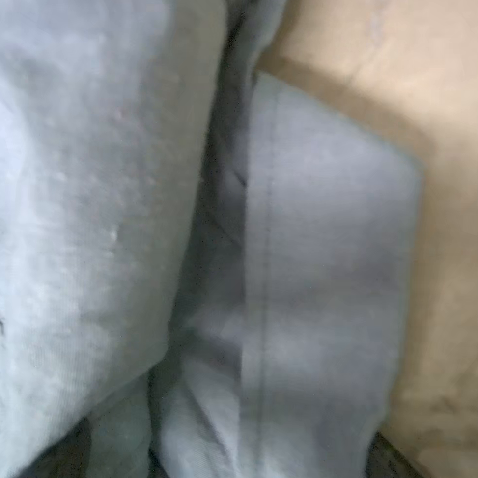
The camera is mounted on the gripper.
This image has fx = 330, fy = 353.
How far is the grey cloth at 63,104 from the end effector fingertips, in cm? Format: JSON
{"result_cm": 8.9}
